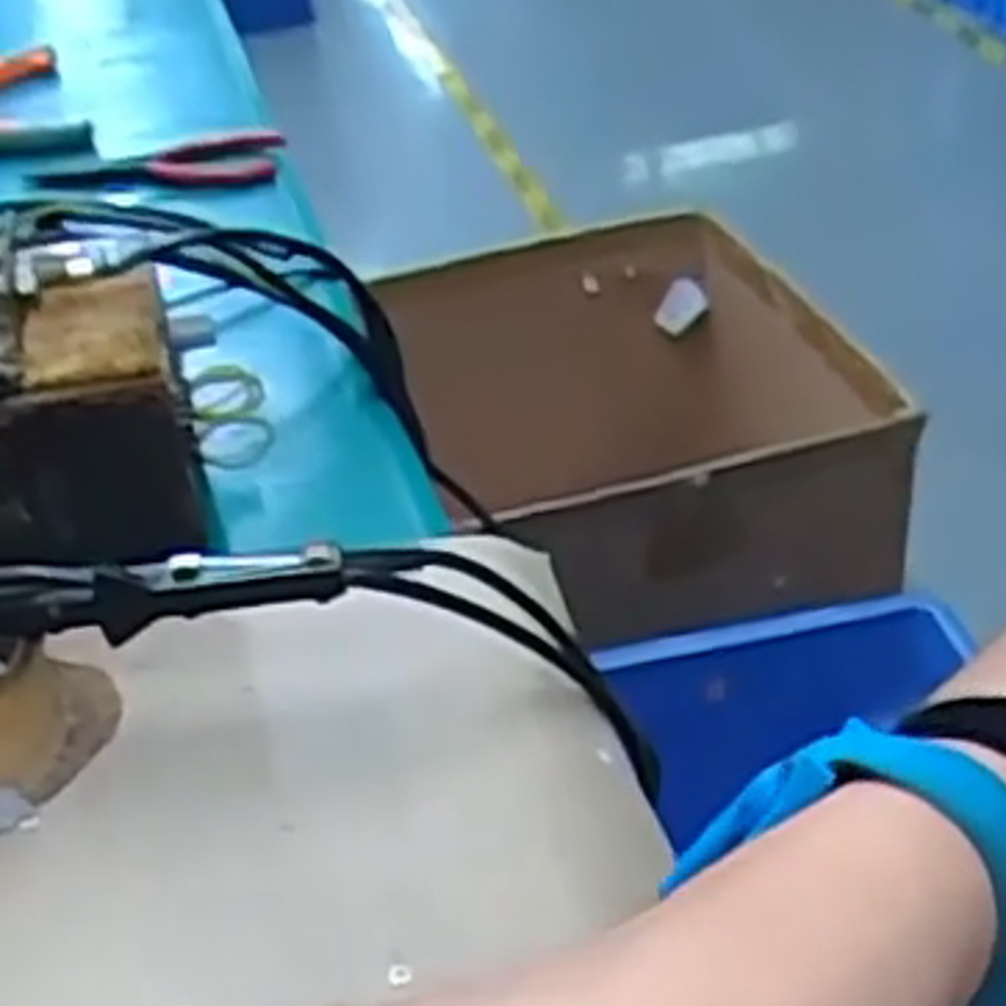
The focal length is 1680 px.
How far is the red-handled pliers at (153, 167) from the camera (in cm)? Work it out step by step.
Opposite edges: (29, 177), (275, 156)
Physical size parallel to the image plane ≈ 12.5 cm
Apparent size = √((275 − 29)² + (177 − 156)²) = 247 px
Distance = focal length × physical size / apparent size = 1680 × 12.5 / 247 = 85.0 cm
